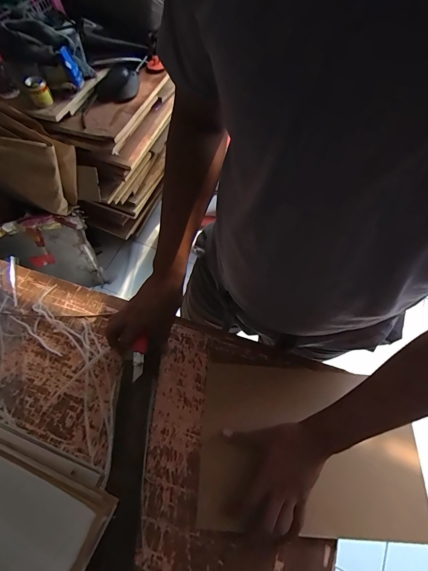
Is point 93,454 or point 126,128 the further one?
point 126,128

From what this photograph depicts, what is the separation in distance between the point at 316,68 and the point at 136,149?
983 mm

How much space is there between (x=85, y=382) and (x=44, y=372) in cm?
7.3

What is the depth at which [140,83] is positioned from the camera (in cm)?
110.5

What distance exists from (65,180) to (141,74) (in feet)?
1.473

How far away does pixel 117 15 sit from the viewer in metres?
1.368

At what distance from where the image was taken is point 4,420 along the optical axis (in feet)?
1.665

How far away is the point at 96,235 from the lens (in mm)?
1773

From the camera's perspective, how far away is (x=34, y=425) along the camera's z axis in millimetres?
513

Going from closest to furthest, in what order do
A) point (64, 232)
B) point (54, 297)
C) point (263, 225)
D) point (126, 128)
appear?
point (263, 225) < point (54, 297) < point (126, 128) < point (64, 232)

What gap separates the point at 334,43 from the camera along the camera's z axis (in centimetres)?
28.9

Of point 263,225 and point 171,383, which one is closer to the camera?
point 263,225

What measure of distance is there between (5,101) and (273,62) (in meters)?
1.077

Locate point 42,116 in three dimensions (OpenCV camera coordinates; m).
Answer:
(-0.526, -0.518, 1.007)

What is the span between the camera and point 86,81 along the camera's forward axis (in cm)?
106.6

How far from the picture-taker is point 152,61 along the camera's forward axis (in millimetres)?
1157

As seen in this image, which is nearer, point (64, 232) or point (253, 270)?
point (253, 270)

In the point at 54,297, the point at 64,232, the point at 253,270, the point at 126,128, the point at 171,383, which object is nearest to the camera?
the point at 253,270

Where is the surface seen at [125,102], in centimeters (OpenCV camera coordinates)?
(-28.6, -59.3, 106.4)

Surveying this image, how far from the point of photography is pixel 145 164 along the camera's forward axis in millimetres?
1333

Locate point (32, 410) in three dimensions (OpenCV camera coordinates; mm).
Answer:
(-288, 199, 522)

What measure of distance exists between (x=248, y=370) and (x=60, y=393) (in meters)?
0.313

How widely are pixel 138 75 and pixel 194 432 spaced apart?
1144mm
